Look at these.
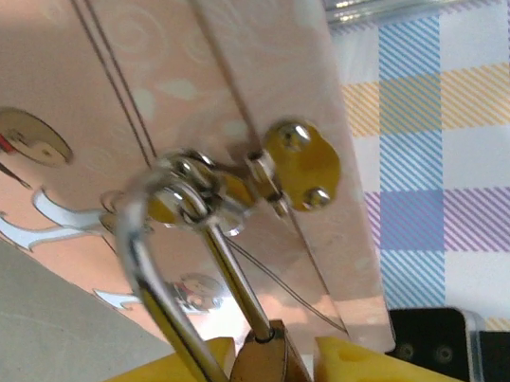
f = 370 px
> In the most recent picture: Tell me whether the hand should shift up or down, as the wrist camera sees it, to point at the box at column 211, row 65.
up
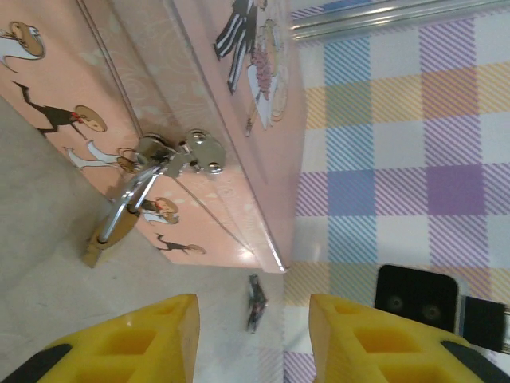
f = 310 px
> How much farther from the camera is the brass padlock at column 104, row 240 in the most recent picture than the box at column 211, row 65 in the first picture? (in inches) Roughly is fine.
3 inches
